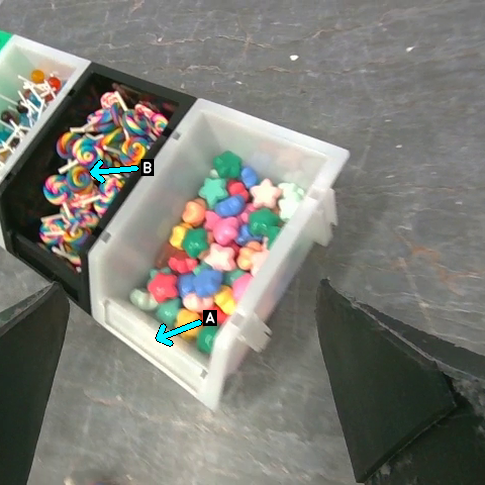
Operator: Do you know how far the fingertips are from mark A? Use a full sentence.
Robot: The gap from the gripper tips to mark A is around 160 mm.
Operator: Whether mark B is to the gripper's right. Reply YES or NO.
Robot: NO
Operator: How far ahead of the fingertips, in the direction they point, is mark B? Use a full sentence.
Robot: Moving straight along its axis, the tool tip reaches the level of mark B after 221 mm.
